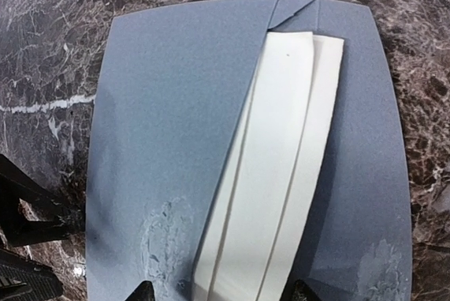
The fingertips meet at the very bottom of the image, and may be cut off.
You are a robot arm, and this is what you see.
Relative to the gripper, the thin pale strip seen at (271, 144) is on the right.
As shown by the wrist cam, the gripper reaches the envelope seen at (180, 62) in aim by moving up.
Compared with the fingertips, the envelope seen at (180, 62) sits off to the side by 1.8cm to the left.
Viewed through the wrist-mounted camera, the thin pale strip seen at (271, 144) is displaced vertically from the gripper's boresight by 5.3cm up.
